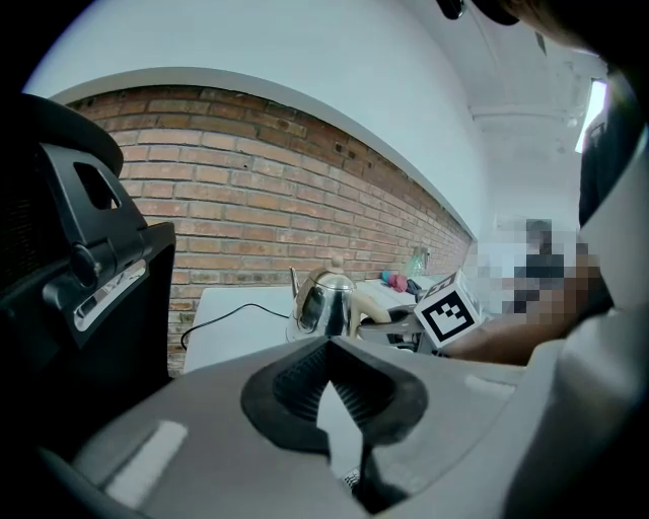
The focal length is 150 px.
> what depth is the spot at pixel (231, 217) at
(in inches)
18.5
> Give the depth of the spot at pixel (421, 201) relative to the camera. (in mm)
1022
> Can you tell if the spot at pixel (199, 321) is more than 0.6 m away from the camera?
no
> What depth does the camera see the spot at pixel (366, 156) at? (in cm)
66.9
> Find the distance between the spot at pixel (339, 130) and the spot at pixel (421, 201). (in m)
0.814
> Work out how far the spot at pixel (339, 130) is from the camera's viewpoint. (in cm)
55.6
